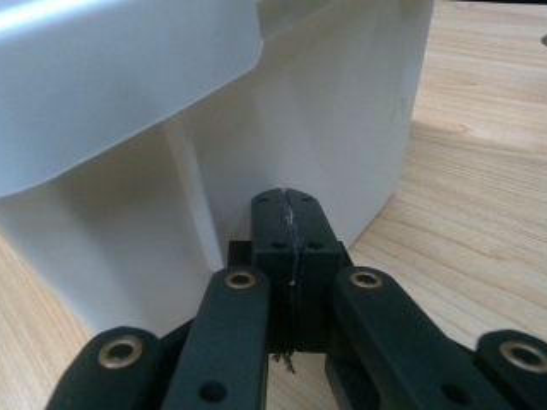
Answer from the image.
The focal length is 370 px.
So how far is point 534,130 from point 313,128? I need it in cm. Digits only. 20.0
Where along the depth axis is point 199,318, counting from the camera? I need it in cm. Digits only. 6.1
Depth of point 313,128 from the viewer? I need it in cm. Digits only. 10.5
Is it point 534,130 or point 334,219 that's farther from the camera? point 534,130
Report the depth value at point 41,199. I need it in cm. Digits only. 6.2
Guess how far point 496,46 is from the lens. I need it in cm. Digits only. 33.1
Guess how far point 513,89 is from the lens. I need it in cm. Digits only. 27.6
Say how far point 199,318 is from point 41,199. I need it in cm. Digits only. 3.5
